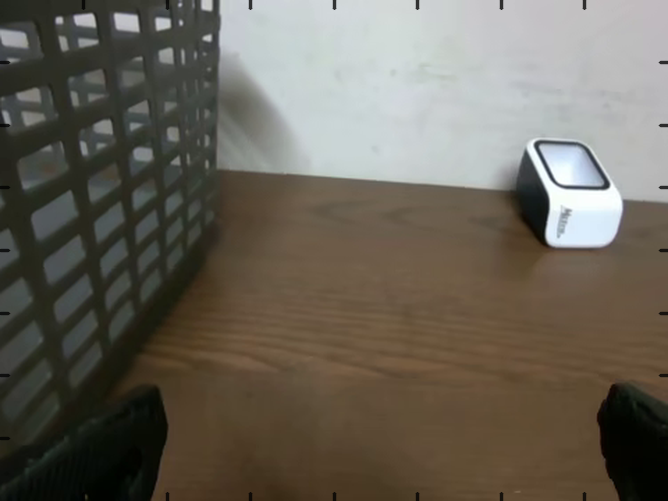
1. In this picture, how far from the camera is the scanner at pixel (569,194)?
17.5 inches
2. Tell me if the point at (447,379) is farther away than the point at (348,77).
no
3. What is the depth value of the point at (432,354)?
13.2 inches
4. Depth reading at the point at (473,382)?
12.4 inches
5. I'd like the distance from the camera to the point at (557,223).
17.8 inches
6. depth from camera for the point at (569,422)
11.4 inches
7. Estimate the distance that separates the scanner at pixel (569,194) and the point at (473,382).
9.7 inches
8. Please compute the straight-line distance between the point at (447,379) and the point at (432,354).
1.0 inches
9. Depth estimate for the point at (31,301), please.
7.9 inches
